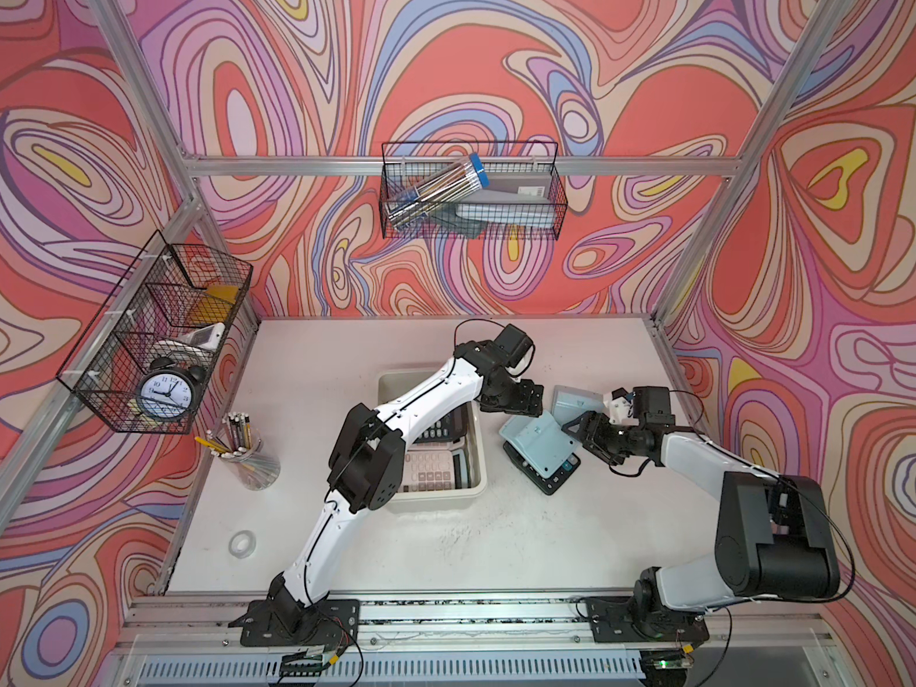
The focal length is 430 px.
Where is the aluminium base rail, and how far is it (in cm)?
(557, 636), 74.0 cm
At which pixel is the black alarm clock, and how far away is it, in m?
(169, 389), 0.687 m
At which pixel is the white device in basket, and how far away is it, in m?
(207, 336), 0.743 m
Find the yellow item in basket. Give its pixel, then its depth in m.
(215, 305), 0.793 m
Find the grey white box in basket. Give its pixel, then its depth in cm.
(521, 198), 90.0 cm
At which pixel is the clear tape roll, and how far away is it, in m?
(243, 543), 0.836 m
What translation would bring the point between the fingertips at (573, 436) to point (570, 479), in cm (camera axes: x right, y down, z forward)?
-0.9, 9.0, -0.7
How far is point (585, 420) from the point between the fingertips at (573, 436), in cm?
9.2
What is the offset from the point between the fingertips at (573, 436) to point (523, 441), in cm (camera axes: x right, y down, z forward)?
-11.3, 0.5, -2.4
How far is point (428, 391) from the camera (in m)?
0.62
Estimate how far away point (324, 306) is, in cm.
123.4
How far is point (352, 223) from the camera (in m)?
1.04
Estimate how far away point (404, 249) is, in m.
1.10
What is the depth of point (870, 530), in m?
0.66
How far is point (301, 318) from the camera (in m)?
1.26
